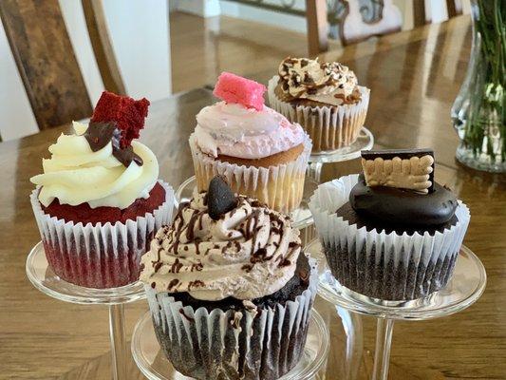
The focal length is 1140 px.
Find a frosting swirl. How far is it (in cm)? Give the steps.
Position in the image: (222, 252)
Edge pixels: (142, 259), (300, 244)
Size in the image = sqrt((300 - 142)**2 + (259 - 244)**2) = 159 px
True size ~ 7.4 cm
Depth = focal length * true size / size in the image = 1140 * 7.4 / 159 = 53.1 cm
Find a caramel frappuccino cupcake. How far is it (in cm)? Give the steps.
Position in the image: (320, 101)
Edge pixels: (278, 69), (359, 130)
Size in the image = sqrt((359 - 278)**2 + (130 - 69)**2) = 101 px
True size ~ 7.0 cm
Depth = focal length * true size / size in the image = 1140 * 7.0 / 101 = 79.0 cm
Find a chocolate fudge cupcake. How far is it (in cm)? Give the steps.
Position in the image: (101, 197)
Edge pixels: (87, 286), (118, 96)
Size in the image = sqrt((118 - 87)**2 + (286 - 96)**2) = 193 px
True size ~ 10.0 cm
Depth = focal length * true size / size in the image = 1140 * 10.0 / 193 = 59.1 cm
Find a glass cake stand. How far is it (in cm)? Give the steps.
Position in the image: (295, 214)
Edge pixels: (178, 189), (309, 208)
Size in the image = sqrt((309 - 178)**2 + (208 - 189)**2) = 132 px
True size ~ 8.4 cm
Depth = focal length * true size / size in the image = 1140 * 8.4 / 132 = 72.5 cm
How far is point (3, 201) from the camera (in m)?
0.743
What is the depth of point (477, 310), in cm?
65.7
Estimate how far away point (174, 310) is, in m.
0.531
